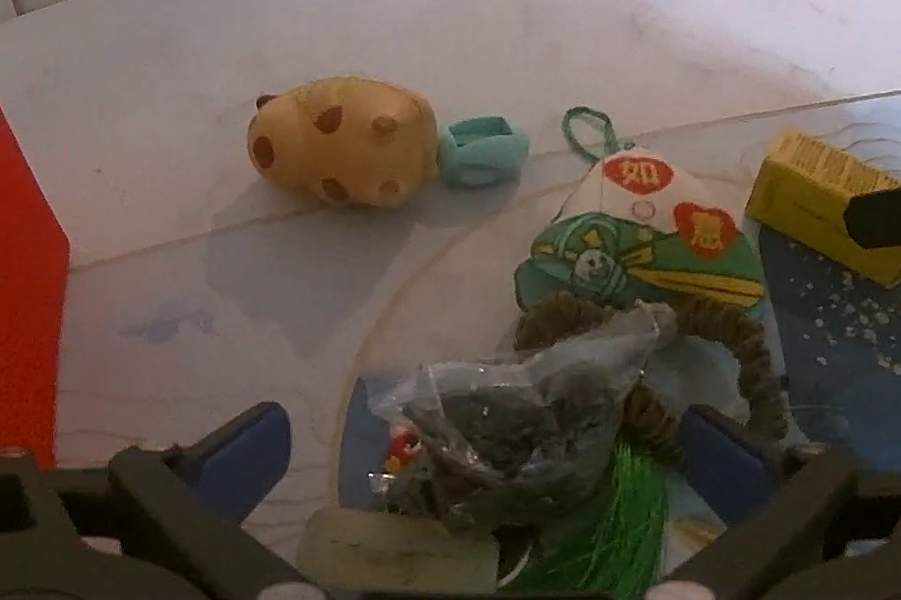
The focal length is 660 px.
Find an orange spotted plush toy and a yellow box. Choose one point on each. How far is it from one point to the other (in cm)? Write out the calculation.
Orange spotted plush toy: pixel (337, 139), depth ≈ 22.5 cm
Yellow box: pixel (804, 186), depth ≈ 23.1 cm
Offset in the image plane ≈ 17.4 cm
Depth offset = 23.1 - 22.5 = 0.6 cm
Total distance = √(offset in the image plane² + depth offset²) = √(17.4² + 0.6²) = 17.4 cm
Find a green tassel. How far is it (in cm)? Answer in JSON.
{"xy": [617, 550], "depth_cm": 15.7}
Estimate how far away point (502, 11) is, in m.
0.37
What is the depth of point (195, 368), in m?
0.20
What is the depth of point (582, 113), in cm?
30.1
